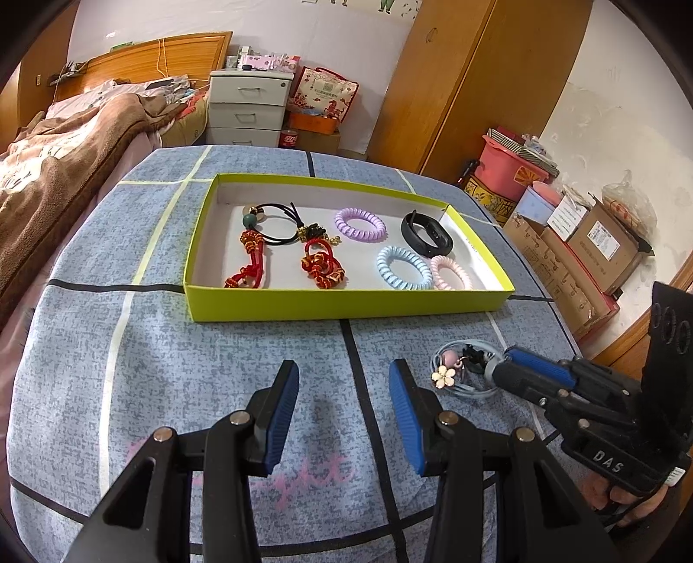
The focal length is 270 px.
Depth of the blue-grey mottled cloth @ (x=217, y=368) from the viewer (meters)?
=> 0.137 meters
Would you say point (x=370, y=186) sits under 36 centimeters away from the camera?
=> yes
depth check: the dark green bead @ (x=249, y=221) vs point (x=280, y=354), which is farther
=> the dark green bead @ (x=249, y=221)
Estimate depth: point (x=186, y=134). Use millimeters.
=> 812 millimeters
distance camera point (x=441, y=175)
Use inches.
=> 41.1 inches
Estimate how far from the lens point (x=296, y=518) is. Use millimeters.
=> 96 millimeters
